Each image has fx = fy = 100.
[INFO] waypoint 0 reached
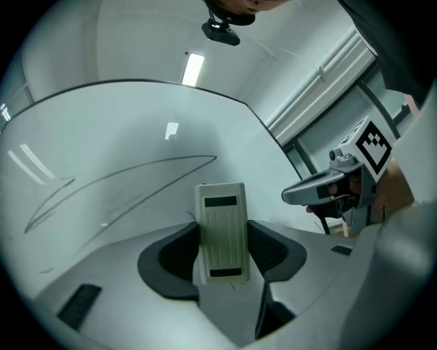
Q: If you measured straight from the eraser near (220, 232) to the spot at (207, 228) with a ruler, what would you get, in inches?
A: roughly 0.5 in
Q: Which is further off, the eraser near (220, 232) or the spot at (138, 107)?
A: the spot at (138, 107)
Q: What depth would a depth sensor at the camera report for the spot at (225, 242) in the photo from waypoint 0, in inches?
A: roughly 3.5 in
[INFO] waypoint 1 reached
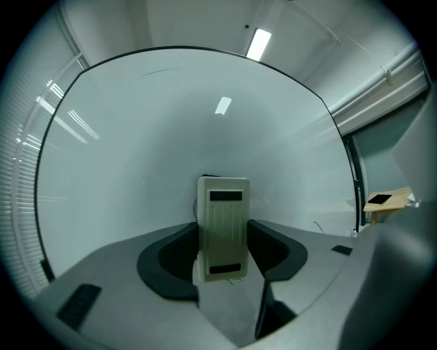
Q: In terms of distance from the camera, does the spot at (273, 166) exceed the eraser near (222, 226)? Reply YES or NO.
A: YES
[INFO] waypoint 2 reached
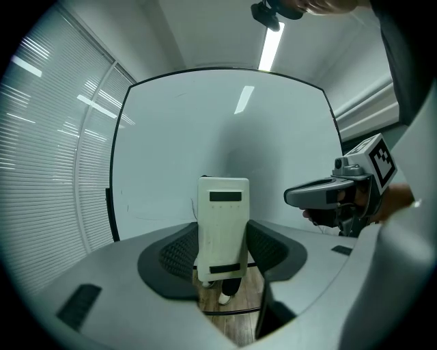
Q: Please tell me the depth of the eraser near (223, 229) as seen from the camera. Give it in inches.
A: roughly 3.7 in
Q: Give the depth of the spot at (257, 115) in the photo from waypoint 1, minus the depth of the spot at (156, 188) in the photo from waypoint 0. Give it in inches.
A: 0.9 in
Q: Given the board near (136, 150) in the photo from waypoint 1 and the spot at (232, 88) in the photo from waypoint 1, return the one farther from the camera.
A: the spot at (232, 88) in the photo from waypoint 1
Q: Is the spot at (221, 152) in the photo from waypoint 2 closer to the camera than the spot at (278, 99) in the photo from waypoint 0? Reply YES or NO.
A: YES
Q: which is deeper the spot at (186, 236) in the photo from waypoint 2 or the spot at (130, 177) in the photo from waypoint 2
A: the spot at (130, 177) in the photo from waypoint 2
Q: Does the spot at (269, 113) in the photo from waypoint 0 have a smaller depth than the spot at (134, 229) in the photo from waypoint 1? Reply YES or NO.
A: NO
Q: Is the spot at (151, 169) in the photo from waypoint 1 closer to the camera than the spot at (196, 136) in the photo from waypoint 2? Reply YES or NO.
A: YES
